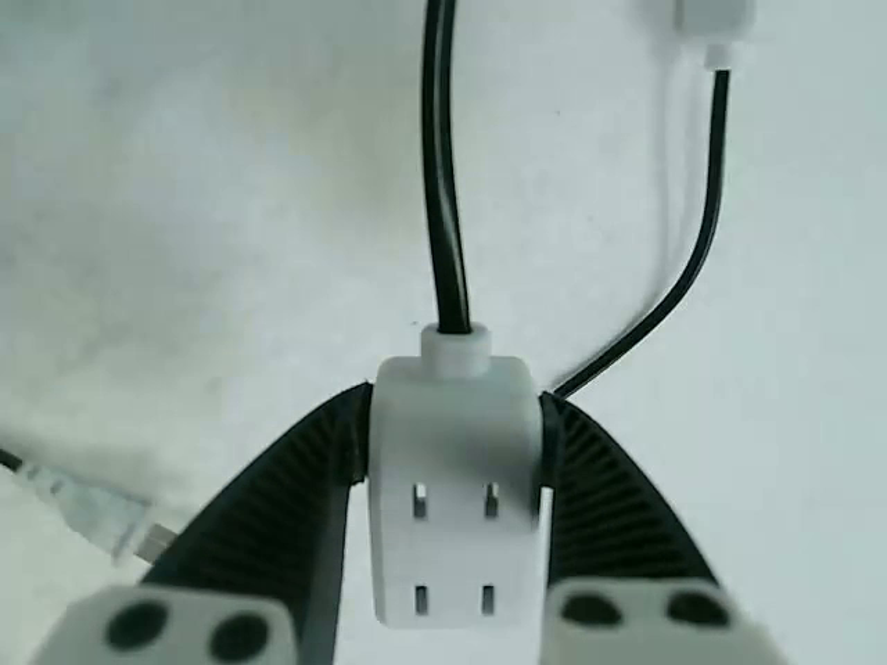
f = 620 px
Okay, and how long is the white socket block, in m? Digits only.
0.059
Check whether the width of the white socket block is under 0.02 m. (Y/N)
N
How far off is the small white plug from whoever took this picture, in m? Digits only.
0.187
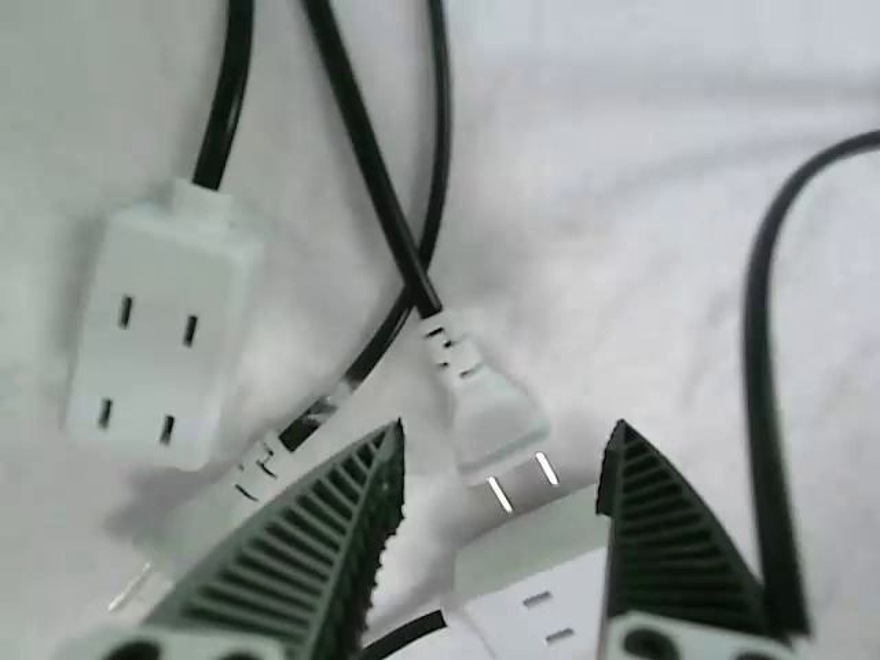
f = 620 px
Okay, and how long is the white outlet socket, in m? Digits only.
0.058
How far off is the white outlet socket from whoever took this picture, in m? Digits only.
0.126
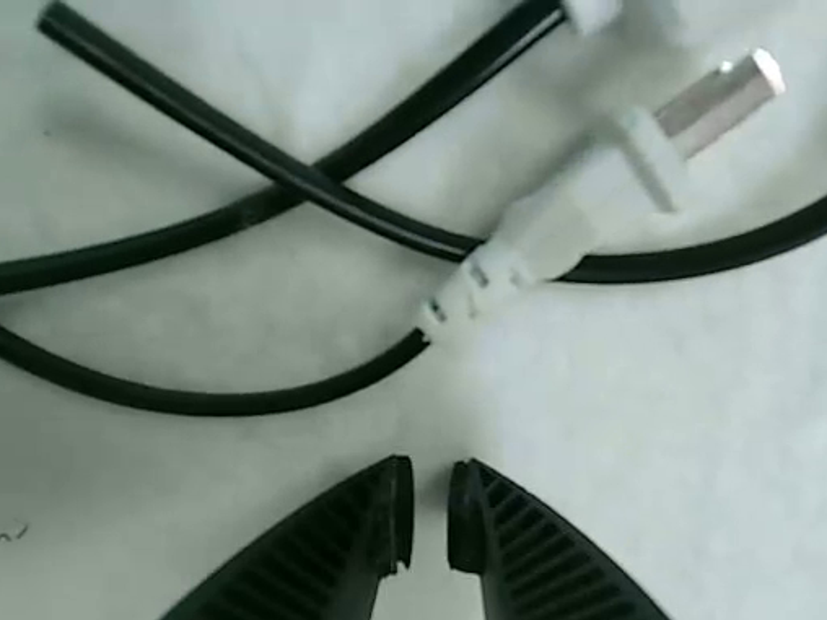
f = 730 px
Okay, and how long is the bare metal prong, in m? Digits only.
0.015
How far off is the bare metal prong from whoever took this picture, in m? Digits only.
0.085
